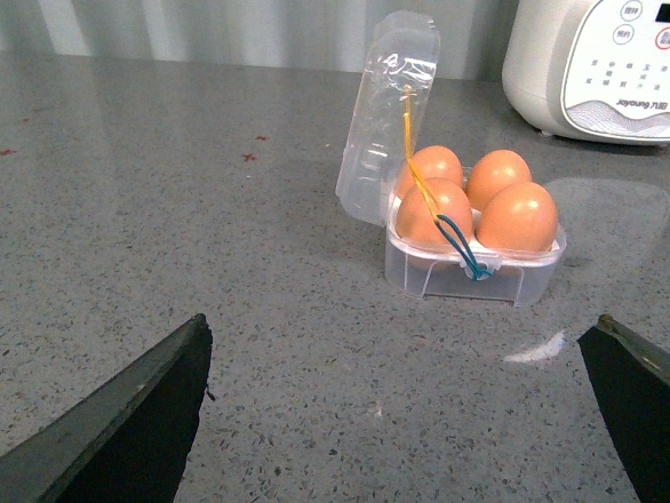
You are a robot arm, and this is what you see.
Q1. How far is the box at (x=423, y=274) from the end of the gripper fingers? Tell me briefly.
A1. Looks like 14.6 cm.

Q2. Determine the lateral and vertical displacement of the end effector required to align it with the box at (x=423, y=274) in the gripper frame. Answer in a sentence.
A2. Move 2.8 cm right and 7.1 cm down.

